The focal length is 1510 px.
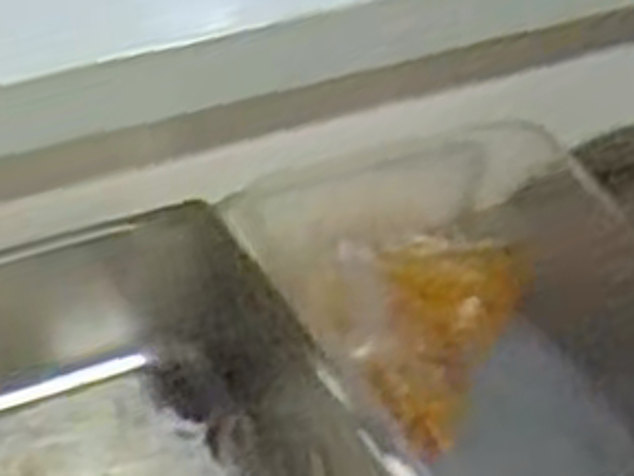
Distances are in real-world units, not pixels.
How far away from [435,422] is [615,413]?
14.0 cm

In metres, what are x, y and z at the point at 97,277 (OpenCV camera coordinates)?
(-0.127, 0.023, 0.886)

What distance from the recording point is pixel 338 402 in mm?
794

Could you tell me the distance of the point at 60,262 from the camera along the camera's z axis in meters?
0.879

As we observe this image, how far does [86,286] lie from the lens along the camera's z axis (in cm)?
88.6

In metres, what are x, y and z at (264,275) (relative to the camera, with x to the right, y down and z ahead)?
(-0.030, 0.022, 0.872)

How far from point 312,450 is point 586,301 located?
252 millimetres

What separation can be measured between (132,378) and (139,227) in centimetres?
8.7

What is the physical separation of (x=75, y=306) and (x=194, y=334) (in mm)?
71

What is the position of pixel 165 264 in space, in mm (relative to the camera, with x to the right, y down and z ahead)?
(-88, 16, 890)

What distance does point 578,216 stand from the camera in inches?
38.54

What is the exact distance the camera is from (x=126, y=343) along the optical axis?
898 mm

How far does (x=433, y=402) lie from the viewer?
892 millimetres

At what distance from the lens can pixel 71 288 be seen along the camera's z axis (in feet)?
2.903

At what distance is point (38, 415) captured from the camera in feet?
2.754

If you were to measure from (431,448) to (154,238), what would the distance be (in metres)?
0.203

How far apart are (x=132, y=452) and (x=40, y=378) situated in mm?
90

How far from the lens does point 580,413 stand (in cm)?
98.7
